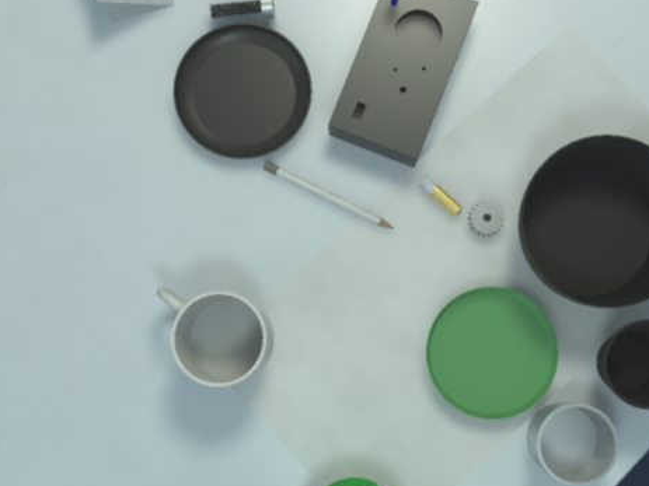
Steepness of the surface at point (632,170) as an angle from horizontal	76°
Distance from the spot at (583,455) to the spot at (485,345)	14.7 cm
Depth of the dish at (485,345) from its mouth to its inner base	1.5 cm
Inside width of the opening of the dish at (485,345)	13.1 cm
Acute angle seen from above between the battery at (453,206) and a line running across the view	42°
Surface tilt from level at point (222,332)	0°
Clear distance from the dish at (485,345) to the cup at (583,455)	0.9 cm
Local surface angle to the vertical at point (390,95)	90°
